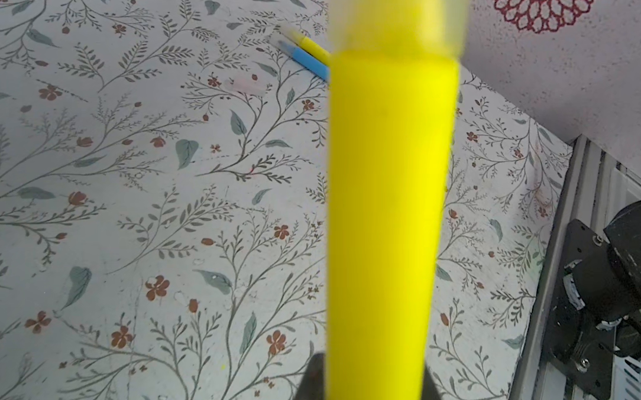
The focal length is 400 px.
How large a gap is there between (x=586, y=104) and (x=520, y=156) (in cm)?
17.6

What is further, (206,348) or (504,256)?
(504,256)

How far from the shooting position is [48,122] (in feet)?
1.202

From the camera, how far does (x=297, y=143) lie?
1.419ft

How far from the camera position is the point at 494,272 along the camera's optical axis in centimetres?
42.0

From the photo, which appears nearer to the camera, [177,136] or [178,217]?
[178,217]

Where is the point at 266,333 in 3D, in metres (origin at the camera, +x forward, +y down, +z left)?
(0.327, 0.093, 0.039)

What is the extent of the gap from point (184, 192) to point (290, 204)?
0.092 metres

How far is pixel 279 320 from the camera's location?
0.335 metres

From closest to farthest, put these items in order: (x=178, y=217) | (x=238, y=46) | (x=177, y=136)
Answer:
(x=178, y=217), (x=177, y=136), (x=238, y=46)

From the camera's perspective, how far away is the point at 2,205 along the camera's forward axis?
12.74 inches

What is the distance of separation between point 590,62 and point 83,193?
667mm

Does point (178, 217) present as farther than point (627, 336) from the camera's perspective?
No

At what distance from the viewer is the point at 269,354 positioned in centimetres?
32.0

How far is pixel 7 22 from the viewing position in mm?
407

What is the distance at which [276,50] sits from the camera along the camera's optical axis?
50.1 cm

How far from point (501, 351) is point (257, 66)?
0.390 meters

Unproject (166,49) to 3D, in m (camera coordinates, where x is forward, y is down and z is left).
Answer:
(0.449, -0.158, 0.168)

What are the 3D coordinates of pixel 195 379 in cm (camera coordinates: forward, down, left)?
(30.1, 11.1, 8.2)

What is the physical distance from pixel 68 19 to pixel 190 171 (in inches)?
8.47

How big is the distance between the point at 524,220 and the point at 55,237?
0.469 metres

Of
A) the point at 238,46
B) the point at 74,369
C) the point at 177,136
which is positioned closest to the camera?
the point at 74,369

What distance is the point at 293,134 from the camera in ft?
1.437
